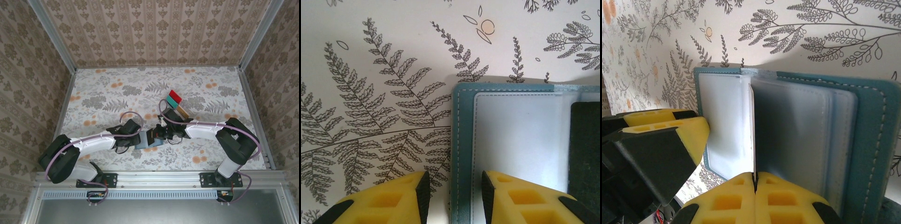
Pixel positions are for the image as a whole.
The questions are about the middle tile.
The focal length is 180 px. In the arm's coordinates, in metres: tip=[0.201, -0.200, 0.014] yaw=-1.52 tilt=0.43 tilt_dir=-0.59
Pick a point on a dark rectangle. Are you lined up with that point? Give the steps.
Dark rectangle: pixel (585, 149)
Where the gripper would land: (455, 178)
Offset right in the picture ~ 0.073 m
Offset up in the picture ~ 0.011 m
Picture right, in the arm's axes = (cos(yaw), sin(yaw)) = (cos(-1.52), sin(-1.52)) = (0.051, -0.999)
Picture up, in the arm's axes = (-sin(yaw), cos(yaw)) = (0.999, 0.051)
Move = offset right * picture right + offset up * picture up = 0.073 * (0.051, -0.999) + 0.011 * (0.999, 0.051) = (0.015, -0.072) m
New position = tip + move = (0.201, -0.200) + (0.015, -0.072) = (0.216, -0.272) m
Length of the move = sqrt(0.015**2 + (-0.072)**2) = 0.074 m
Lined up (within 0.02 m)? 0.074 >= 0.02, so no
